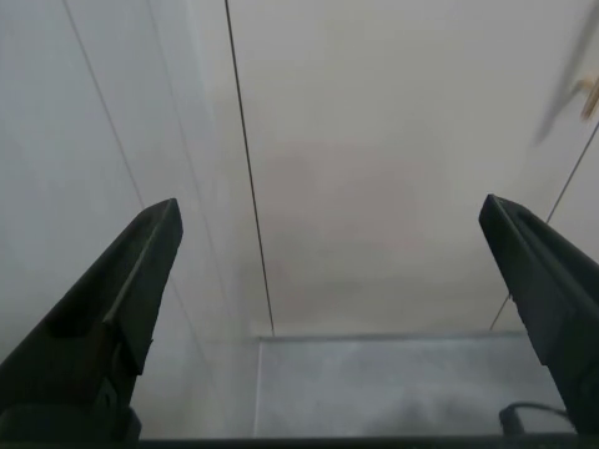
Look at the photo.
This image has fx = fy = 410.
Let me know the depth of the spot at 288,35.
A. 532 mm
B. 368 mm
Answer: B
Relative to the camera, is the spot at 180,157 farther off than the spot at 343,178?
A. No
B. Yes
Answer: A
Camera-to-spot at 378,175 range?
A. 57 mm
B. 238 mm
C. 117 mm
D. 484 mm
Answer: D
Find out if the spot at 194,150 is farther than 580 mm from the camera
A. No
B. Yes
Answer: A
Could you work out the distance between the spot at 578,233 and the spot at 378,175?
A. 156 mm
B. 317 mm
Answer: B
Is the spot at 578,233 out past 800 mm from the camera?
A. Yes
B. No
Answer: B
